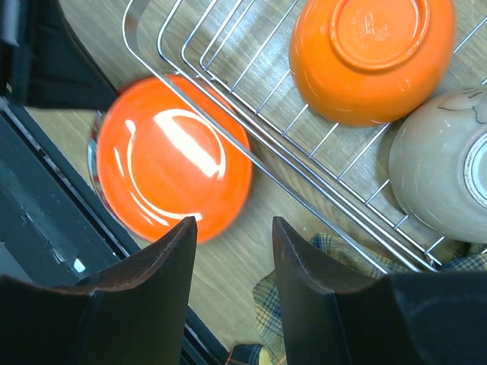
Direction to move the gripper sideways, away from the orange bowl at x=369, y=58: left.
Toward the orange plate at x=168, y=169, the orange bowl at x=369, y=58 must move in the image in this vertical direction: down.
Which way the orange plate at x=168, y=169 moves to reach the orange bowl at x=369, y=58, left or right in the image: right.
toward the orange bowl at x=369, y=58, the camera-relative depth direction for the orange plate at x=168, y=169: closer
